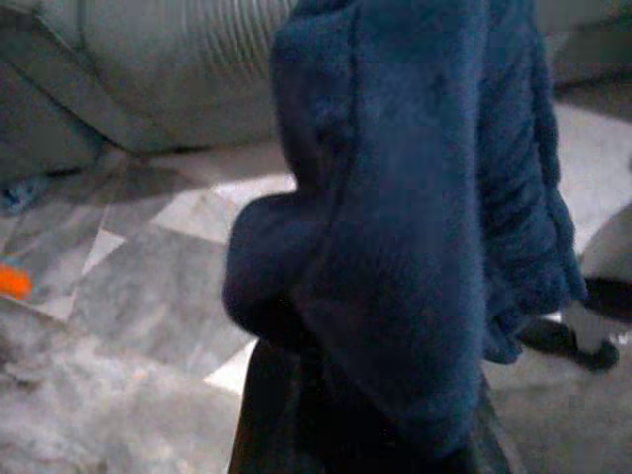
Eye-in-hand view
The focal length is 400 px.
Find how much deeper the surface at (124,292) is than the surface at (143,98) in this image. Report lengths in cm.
The surface at (124,292) is more remote from the camera than the surface at (143,98) by 12.6 cm.
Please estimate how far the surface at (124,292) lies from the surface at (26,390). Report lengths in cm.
From the surface at (124,292) to the surface at (26,390) it is 29.5 cm.
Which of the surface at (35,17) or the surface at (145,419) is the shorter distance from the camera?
Between the surface at (35,17) and the surface at (145,419), the one closer to the camera is the surface at (35,17).
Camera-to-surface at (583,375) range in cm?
In this image, the depth of the surface at (583,375) is roughly 69.0 cm.
